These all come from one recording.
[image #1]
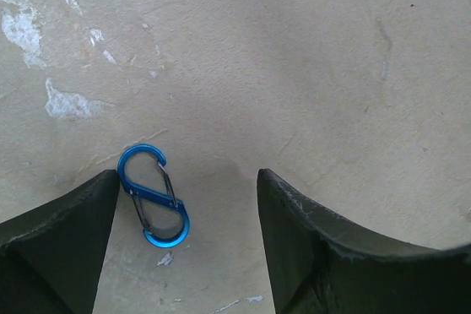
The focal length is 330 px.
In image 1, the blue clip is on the left.
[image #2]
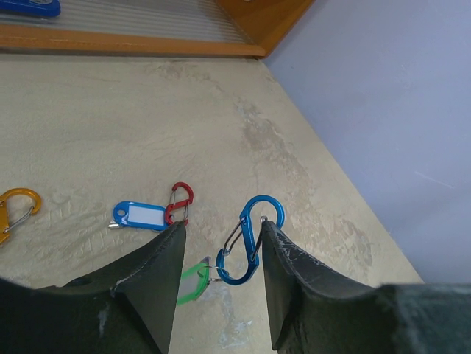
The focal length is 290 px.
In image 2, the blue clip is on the left.
